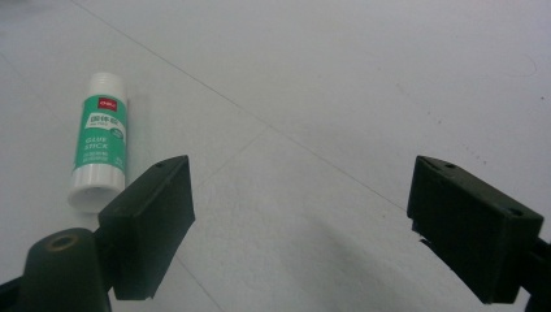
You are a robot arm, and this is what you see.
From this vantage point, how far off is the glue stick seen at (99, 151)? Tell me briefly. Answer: 151 millimetres.
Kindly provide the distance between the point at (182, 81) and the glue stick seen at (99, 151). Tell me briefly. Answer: Looks like 92 millimetres.
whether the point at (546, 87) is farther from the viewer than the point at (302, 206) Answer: yes
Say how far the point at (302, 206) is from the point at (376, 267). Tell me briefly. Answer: Roughly 46 millimetres in a straight line.
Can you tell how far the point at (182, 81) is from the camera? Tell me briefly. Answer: Approximately 221 millimetres.
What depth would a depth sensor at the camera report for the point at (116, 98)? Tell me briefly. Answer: Roughly 181 millimetres from the viewpoint.
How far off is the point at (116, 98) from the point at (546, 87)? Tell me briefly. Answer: That's roughly 289 millimetres.
